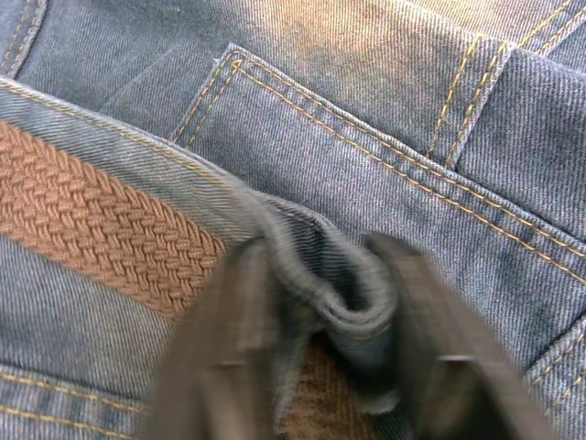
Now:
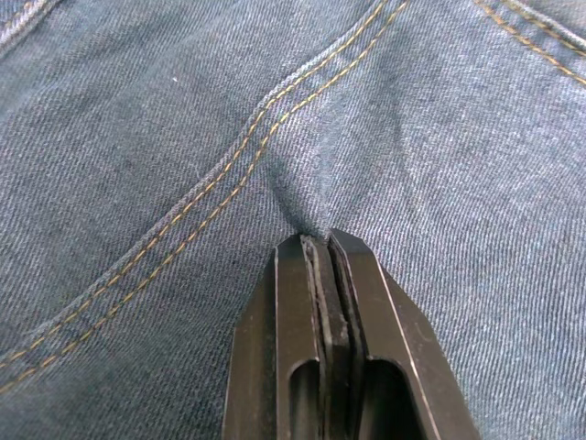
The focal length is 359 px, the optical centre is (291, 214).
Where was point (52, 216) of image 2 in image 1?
out of view
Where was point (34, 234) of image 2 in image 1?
out of view
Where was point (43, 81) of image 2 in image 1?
out of view
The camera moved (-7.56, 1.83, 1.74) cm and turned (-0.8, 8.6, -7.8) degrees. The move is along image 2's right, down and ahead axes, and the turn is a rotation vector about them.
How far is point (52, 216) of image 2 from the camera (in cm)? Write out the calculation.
Same point in image 1: out of view, so can't triangulate
Depth by eye: about 9.4 cm
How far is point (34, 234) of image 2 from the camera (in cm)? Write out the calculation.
Same point in image 1: out of view, so can't triangulate
Depth by eye: about 9.2 cm
